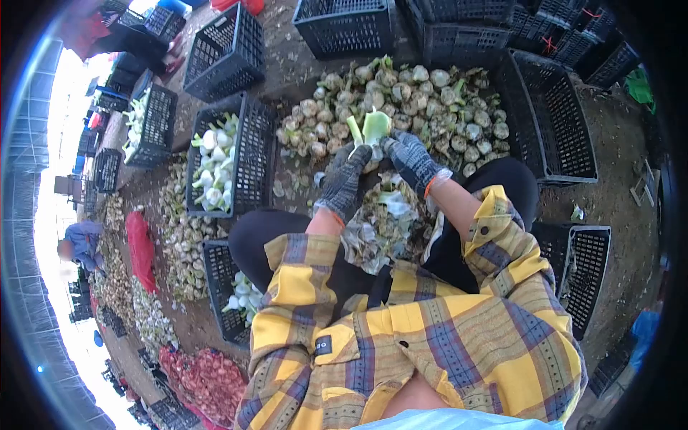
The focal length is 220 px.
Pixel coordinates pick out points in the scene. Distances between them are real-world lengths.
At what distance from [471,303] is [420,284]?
0.138 metres

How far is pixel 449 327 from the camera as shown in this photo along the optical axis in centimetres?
22.1

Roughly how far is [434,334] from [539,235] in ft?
2.359

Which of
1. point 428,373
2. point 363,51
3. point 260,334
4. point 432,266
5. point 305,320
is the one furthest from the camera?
point 363,51

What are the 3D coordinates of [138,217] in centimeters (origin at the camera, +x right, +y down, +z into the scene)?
(-152.0, 3.5, 113.8)

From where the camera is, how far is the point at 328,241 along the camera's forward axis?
13.22 inches

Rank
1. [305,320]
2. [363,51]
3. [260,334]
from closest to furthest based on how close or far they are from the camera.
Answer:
[260,334] → [305,320] → [363,51]

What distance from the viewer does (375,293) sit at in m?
0.389

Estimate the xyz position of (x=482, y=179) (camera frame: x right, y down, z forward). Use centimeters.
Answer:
(24.5, -5.7, 31.8)

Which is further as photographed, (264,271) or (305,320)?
(264,271)

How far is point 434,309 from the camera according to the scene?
25.7cm

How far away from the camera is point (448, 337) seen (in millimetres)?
209

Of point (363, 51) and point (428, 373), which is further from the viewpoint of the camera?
point (363, 51)

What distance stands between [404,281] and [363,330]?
0.489ft

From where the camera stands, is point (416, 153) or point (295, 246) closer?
point (416, 153)

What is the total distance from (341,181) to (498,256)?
266 millimetres

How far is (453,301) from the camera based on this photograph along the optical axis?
0.255 m

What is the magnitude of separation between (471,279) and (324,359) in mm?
291

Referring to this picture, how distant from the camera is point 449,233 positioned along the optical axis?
37.6 centimetres

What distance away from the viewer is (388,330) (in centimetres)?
25.3

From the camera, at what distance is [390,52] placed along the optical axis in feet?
2.053

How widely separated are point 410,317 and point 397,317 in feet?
0.064

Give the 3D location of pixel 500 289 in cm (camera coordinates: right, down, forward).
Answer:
(21.2, 10.2, 22.1)
